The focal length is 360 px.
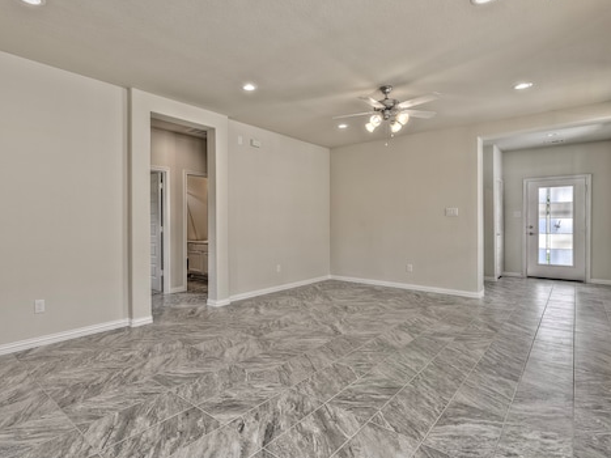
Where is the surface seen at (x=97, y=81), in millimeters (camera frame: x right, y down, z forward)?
(-2284, -1611, 3744)

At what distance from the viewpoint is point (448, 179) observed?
20.4 ft

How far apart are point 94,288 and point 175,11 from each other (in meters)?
2.89

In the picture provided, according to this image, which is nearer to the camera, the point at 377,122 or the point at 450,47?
the point at 450,47

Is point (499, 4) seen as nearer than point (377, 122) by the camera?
Yes

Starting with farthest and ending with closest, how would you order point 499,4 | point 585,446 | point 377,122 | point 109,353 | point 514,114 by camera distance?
point 514,114 > point 377,122 > point 109,353 > point 499,4 > point 585,446

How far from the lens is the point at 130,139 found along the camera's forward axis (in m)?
4.00

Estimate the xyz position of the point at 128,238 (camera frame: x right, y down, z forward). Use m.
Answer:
(-2.05, 0.11, 4.02)

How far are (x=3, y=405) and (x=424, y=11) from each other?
4.03 m

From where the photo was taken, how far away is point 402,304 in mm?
5448

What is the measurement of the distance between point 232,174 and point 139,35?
2694 millimetres

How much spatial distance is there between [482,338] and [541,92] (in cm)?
296

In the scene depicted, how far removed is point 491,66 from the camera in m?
3.75

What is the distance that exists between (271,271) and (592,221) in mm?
6280

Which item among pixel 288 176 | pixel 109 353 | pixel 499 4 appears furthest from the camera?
pixel 288 176

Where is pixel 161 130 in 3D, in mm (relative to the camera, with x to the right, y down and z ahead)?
(-2418, -1648, 5831)

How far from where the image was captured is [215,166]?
5099 millimetres

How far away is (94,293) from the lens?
377cm

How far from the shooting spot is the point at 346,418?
2.33 m

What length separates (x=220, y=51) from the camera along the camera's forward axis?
320 centimetres

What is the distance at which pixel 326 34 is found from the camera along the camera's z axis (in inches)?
118

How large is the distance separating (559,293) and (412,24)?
5.49m

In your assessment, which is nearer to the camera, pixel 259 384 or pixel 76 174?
pixel 259 384
